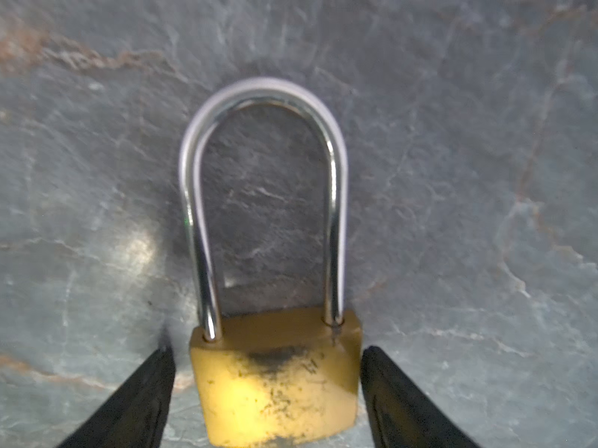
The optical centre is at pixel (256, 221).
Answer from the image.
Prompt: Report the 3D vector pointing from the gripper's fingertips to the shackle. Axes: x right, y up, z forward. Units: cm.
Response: (-0.1, 8.3, -2.7)

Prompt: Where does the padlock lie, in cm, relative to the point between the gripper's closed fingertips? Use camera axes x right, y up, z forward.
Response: (0.5, 0.7, -1.2)

